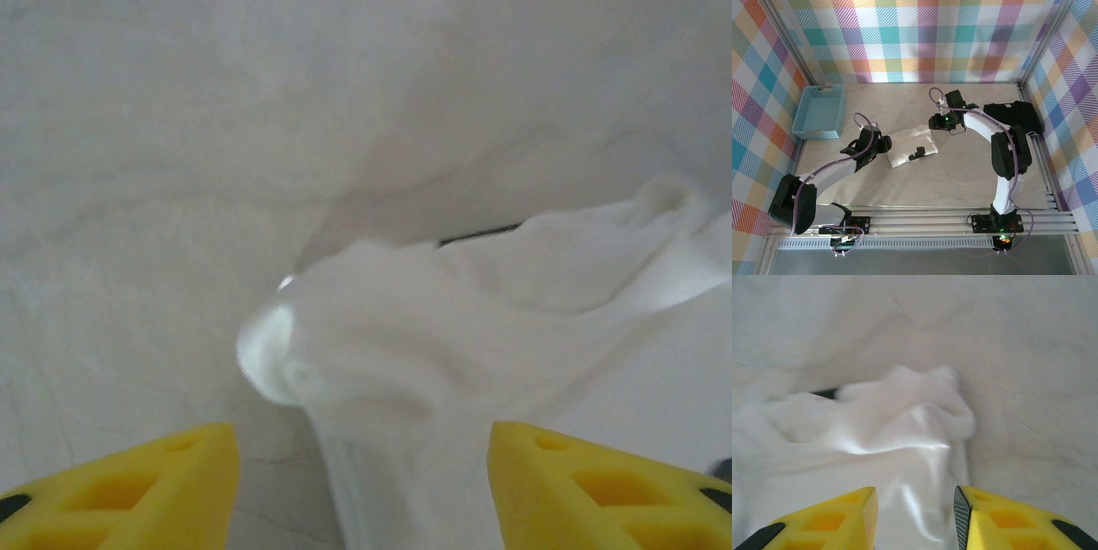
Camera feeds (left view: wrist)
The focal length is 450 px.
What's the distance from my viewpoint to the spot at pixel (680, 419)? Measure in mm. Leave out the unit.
226
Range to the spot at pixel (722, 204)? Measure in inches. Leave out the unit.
11.2
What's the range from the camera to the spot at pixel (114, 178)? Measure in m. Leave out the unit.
0.181
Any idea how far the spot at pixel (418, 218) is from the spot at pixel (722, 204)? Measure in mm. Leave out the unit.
216
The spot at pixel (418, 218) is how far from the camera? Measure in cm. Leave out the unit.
21.7
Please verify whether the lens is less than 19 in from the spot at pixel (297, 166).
Yes.
